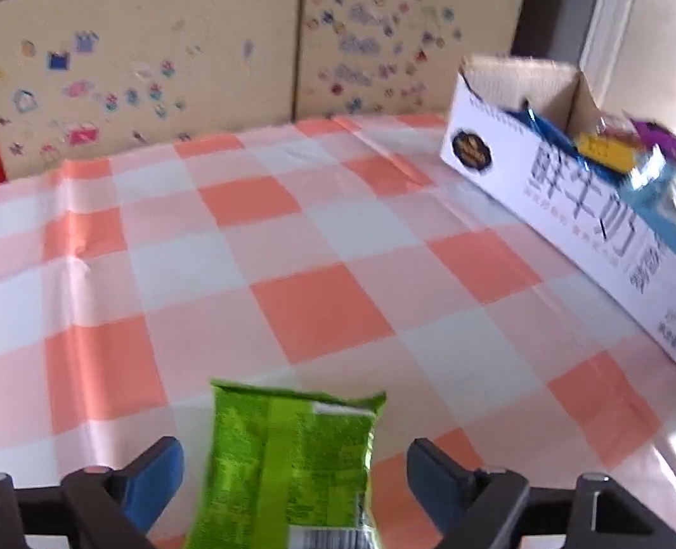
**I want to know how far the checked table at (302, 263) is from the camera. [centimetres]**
26

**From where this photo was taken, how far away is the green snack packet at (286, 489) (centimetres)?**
15

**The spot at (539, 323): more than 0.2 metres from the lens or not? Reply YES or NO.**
YES

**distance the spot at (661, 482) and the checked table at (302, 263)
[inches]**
9

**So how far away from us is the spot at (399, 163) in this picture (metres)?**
0.37

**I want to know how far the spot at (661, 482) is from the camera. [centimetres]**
18

